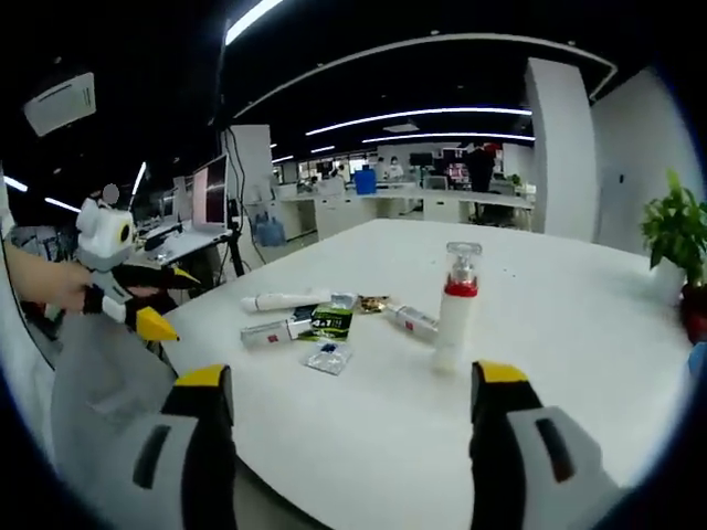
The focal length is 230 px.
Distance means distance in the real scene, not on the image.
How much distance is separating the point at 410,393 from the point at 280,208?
381.6 cm

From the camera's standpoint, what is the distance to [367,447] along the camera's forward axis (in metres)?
0.177

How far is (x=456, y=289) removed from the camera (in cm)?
21.9

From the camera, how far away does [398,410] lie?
0.220 meters

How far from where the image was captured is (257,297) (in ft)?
1.471

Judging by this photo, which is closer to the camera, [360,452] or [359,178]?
[360,452]

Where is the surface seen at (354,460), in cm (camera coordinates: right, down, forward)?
(0.2, 19.1, 16.3)

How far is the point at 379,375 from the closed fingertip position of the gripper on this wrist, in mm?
175

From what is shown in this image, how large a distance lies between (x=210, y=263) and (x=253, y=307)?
6.263 feet

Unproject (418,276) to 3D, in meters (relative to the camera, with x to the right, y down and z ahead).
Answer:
(0.160, 0.032, 0.544)

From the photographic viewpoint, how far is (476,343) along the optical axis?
300 mm

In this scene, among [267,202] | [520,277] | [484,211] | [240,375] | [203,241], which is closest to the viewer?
[240,375]

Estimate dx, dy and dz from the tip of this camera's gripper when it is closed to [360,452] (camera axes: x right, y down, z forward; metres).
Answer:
(-0.002, 0.131, 0.045)

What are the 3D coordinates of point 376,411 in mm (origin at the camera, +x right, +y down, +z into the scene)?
(27, 166, 222)

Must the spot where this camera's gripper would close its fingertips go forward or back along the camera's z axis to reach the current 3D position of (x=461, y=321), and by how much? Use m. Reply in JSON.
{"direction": "forward", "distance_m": 0.098}

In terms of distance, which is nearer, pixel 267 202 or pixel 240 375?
pixel 240 375

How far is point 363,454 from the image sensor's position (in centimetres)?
17.0

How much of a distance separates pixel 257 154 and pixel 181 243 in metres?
4.538

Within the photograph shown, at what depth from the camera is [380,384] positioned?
0.854 ft

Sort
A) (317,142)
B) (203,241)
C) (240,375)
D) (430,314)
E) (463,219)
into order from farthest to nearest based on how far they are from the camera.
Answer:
(317,142) → (463,219) → (203,241) → (430,314) → (240,375)

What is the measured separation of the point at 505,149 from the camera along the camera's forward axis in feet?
14.723

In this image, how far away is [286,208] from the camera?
3.768 meters

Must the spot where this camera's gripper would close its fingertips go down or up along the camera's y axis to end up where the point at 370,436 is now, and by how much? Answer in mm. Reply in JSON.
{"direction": "down", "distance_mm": 124}

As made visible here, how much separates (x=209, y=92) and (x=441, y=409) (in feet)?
2.514

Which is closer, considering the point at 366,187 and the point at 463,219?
the point at 463,219

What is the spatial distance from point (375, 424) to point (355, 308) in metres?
0.247

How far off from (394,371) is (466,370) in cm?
9.8
